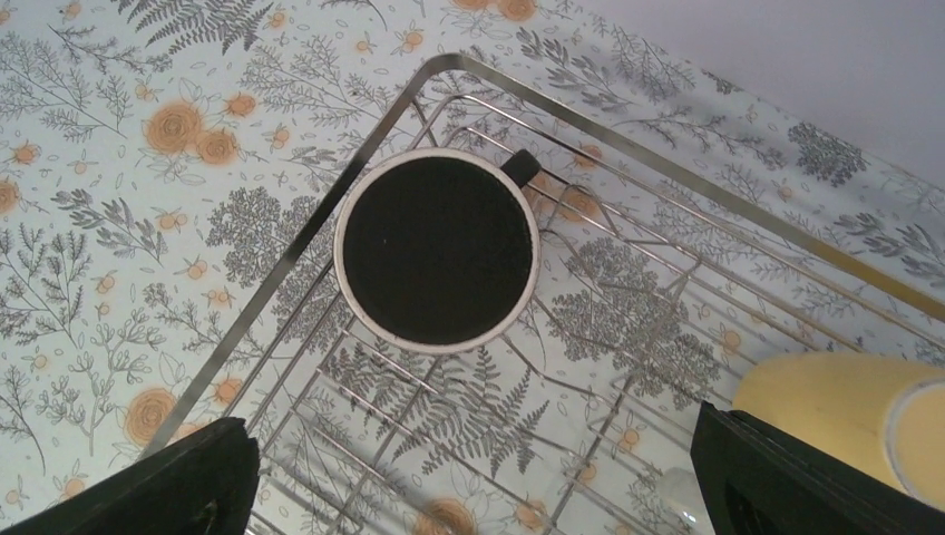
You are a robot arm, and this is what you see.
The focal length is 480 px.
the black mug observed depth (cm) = 19
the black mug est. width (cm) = 8
